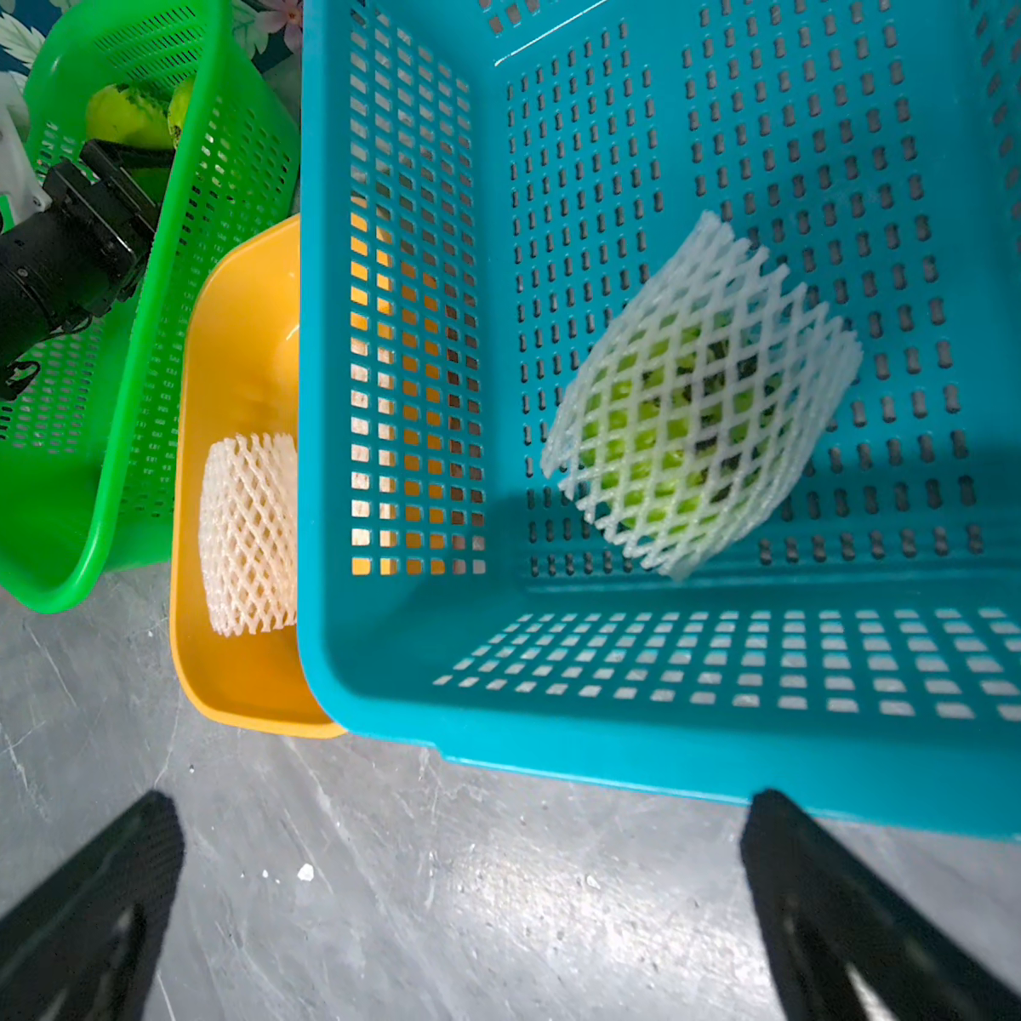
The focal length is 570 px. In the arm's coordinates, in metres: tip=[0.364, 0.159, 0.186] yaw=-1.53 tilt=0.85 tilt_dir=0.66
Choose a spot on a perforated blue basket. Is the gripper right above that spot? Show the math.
Perforated blue basket: pixel (949, 653)
Spot straight below the gripper: (590, 750)
Offset right in the picture ≈ 0.081 m
Offset up in the picture ≈ 0.024 m
Picture right, in the arm's axes = (cos(yaw), sin(yaw)) = (cos(-1.53), sin(-1.53)) = (0.041, -0.999)
Picture up, in the arm's axes = (-sin(yaw), cos(yaw)) = (0.999, 0.041)
Move = offset right × picture right + offset up × picture up = 0.081 × (0.041, -0.999) + 0.024 × (0.999, 0.041) = (0.027, -0.080) m
New position = tip + move = (0.364, 0.159) + (0.027, -0.080) = (0.391, 0.079) m
Length of the move = √(0.027² + (-0.080)²) = 0.084 m
Lined up (within 0.02 m)? 0.084 ≥ 0.02, so no
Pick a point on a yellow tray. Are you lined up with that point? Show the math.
Yellow tray: pixel (246, 689)
Spot straight below the gripper: (590, 750)
Offset right in the picture ≈ -0.216 m
Offset up in the picture ≈ -0.006 m (measured parallel to the ground, though from here the point appears above the landing spot)
Picture right, in the arm's axes = (cos(yaw), sin(yaw)) = (cos(-1.53), sin(-1.53)) = (0.041, -0.999)
Picture up, in the arm's axes = (-sin(yaw), cos(yaw)) = (0.999, 0.041)
Move = offset right × picture right + offset up × picture up = -0.216 × (0.041, -0.999) + (-0.006) × (0.999, 0.041) = (-0.015, 0.216) m
New position = tip + move = (0.364, 0.159) + (-0.015, 0.216) = (0.349, 0.375) m
Length of the move = √((-0.015)² + 0.216²) = 0.217 m
Lined up (within 0.02 m)? 0.217 ≥ 0.02, so no
